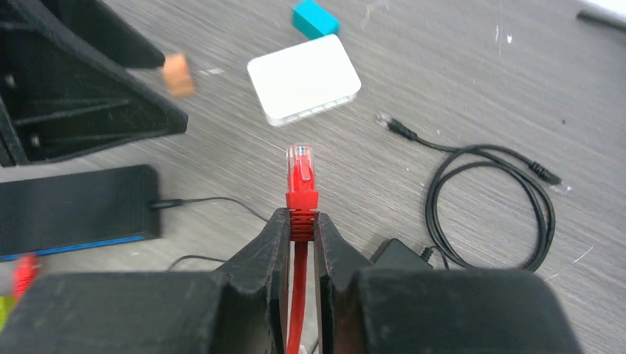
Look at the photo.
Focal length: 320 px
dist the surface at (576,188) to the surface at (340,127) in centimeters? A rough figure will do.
My estimate is 26 centimeters.
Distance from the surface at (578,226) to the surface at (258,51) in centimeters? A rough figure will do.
I'd say 39 centimeters.
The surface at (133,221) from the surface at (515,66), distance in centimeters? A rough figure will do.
Straight line: 44 centimeters.
